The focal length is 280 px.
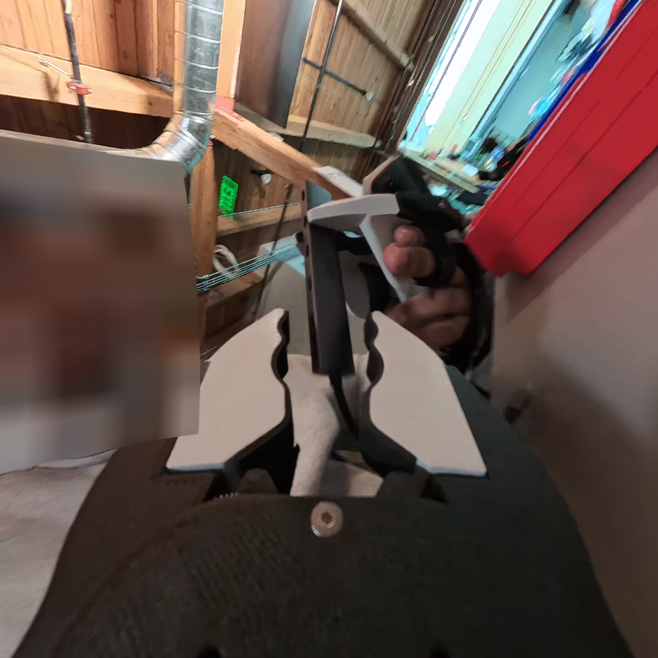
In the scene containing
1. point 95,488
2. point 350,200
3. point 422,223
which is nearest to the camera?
point 95,488

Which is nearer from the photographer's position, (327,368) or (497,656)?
(497,656)

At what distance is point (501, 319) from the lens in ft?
1.248

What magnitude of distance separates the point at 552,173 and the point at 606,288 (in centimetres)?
19.1

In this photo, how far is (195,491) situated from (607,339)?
246 millimetres

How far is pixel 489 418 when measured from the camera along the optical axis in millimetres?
76

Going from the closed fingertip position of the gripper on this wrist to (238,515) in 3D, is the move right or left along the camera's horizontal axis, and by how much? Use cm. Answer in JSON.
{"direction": "left", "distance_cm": 1.6}

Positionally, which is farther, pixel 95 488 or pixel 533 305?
pixel 533 305

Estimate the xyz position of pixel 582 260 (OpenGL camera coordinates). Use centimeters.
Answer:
(25.9, 7.0, -28.2)

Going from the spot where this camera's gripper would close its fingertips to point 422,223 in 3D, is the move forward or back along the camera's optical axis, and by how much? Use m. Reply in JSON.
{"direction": "forward", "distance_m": 0.036}

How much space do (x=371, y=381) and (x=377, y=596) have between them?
0.071m

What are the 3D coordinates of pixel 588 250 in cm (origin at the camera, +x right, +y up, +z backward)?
(26.5, 8.0, -28.1)

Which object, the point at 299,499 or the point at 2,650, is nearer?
the point at 299,499

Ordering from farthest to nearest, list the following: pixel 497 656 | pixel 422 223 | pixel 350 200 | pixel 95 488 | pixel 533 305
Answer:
pixel 533 305
pixel 422 223
pixel 350 200
pixel 95 488
pixel 497 656

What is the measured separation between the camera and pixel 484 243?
15.09 inches

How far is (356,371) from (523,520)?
1.275 feet

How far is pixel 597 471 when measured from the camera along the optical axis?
13.2 cm

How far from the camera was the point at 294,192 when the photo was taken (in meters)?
4.723

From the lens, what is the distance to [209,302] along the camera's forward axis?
4.263 m

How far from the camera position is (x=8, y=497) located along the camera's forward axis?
21.2 cm

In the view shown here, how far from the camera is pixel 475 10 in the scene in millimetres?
4461

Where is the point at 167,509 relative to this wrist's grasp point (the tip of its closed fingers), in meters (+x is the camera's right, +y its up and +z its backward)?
(-0.032, -0.043, 0.091)

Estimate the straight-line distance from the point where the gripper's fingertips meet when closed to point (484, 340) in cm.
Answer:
27.4

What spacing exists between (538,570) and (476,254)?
41.5 centimetres

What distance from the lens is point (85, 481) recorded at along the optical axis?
227 mm

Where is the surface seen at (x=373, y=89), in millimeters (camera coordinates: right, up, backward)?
(770, 4149, -4792)

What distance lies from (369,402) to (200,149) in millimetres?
2555
